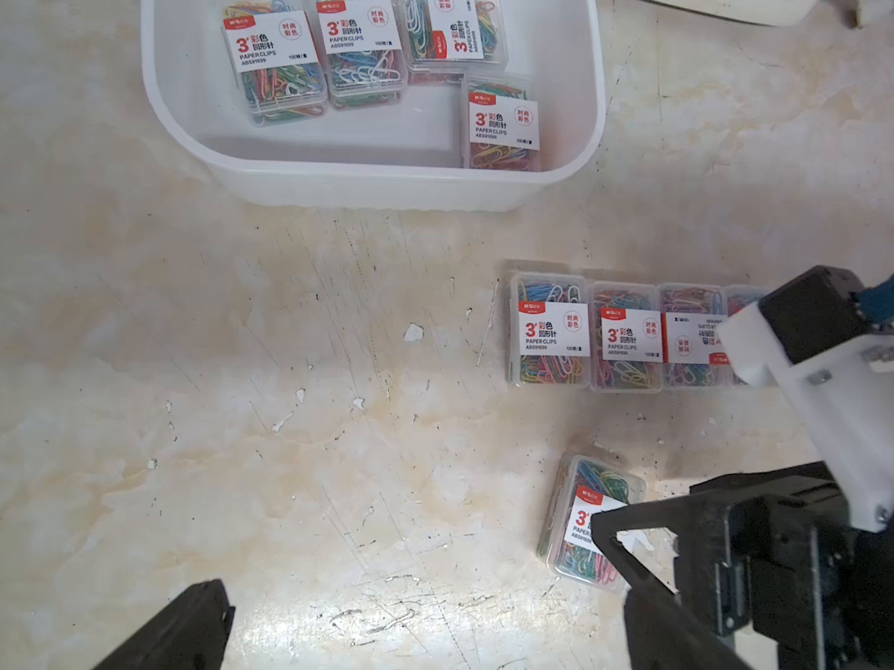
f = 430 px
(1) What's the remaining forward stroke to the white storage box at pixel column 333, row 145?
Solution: 9.8 in
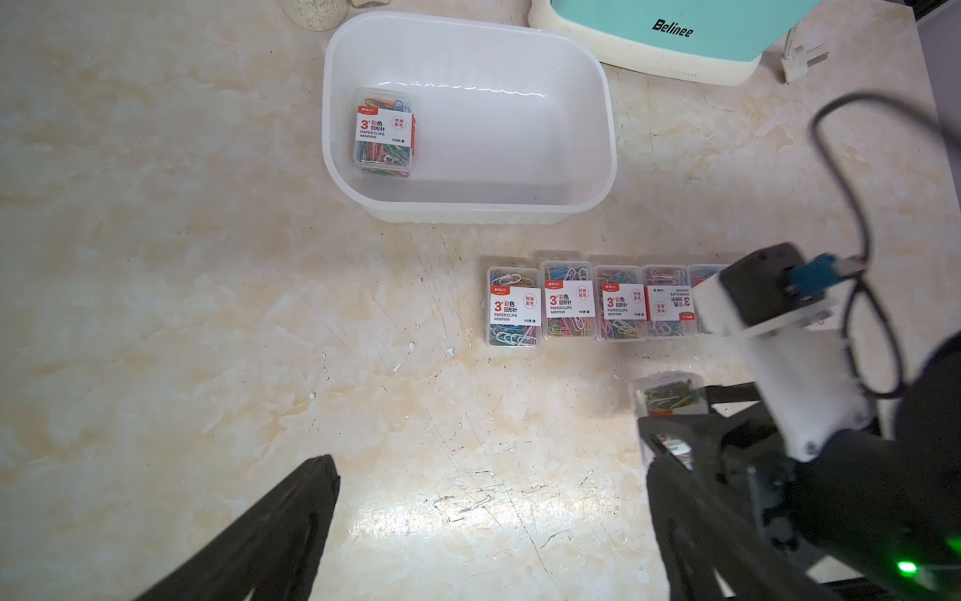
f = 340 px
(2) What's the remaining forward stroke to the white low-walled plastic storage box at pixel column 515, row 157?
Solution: 12.0 in
